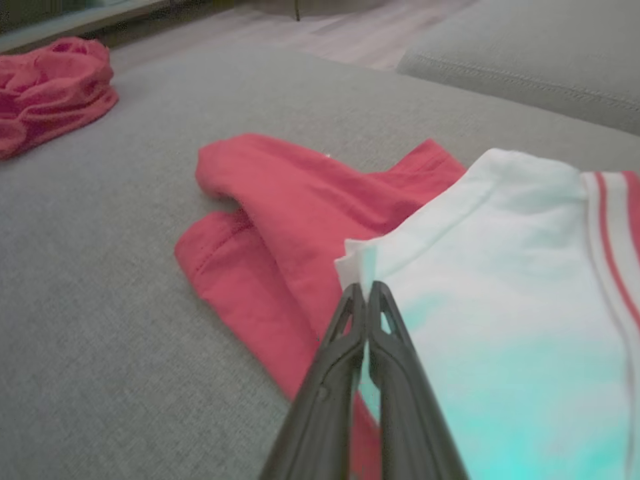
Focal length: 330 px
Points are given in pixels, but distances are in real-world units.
Please compute the straight-line distance between the point at (158, 161) and the point at (541, 321).
25.5 centimeters
Give me the range from the camera to the point at (263, 371).
13.0 centimeters
Could you estimate how far the point at (232, 458) is from the camera?
11.2 centimeters
What distance is the point at (453, 224) from the camera at?
13.9 centimeters
From where the camera stands, is the point at (541, 321) or the point at (158, 161) closer?
The point at (541, 321)
Depth of the point at (475, 45) from the viewer?
44.9 centimeters
Can you estimate how far the point at (475, 45) is from the point at (453, 224)?
43.6 centimeters
Are the camera and the point at (265, 87) separated by more than 20 centimeters?
Yes
